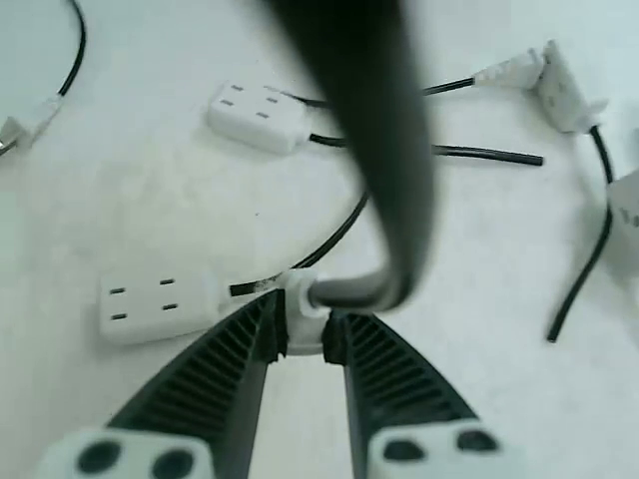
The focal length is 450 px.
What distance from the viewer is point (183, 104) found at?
0.881 ft

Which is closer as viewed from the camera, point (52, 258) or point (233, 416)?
point (233, 416)

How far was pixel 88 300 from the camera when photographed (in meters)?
0.21

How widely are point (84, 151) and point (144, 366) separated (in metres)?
0.13

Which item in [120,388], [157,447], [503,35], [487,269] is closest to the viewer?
[157,447]

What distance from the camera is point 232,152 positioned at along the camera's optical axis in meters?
0.25

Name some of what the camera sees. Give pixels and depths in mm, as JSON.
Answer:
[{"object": "white socket", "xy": [161, 305], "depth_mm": 203}]

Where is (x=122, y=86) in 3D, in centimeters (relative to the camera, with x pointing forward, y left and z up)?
(27.4, 12.5, 9.3)

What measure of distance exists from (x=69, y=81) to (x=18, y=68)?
0.04 meters

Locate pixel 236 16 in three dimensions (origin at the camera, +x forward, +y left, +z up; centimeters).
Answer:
(30.3, 6.2, 15.0)

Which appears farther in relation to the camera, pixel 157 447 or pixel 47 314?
pixel 47 314

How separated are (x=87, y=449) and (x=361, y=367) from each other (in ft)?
0.18

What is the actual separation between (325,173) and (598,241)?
147 millimetres

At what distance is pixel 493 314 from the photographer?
0.712ft

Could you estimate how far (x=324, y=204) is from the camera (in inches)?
9.49

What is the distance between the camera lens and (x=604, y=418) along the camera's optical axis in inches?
7.79

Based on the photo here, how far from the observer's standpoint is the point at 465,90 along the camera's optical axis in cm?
27.9

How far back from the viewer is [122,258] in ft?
0.74
